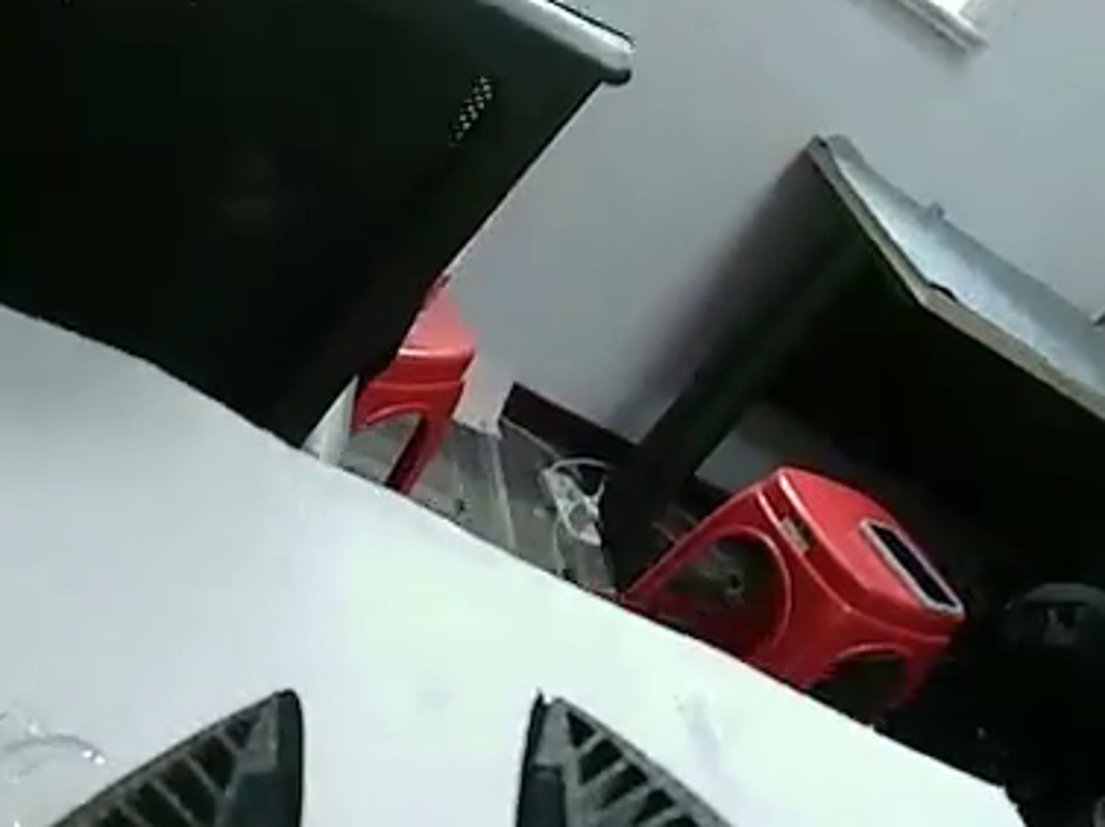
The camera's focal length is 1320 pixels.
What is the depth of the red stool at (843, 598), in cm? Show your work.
True size: about 33.9 cm
Edges: (698, 528), (946, 647)
Size in pixels = sqrt((946 - 698)^2 + (647 - 528)^2) = 275 px
Depth = focal length * true size / size in pixels = 1320 * 33.9 / 275 = 162.7 cm
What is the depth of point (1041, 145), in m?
2.07
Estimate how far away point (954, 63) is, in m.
1.99
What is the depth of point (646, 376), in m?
2.27
